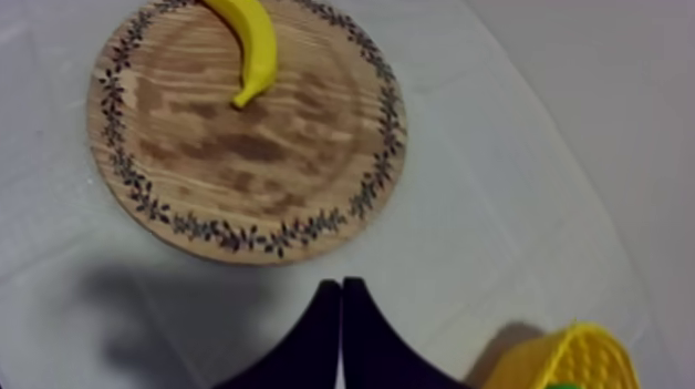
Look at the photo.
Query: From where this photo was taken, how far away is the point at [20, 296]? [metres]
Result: 0.254 m
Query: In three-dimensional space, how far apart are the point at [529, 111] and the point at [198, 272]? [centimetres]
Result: 45.2 cm
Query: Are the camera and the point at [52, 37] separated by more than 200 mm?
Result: Yes
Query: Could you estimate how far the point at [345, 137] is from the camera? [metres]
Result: 0.405 m
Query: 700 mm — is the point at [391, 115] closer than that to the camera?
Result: Yes
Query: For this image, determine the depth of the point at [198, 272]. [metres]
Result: 0.320 m
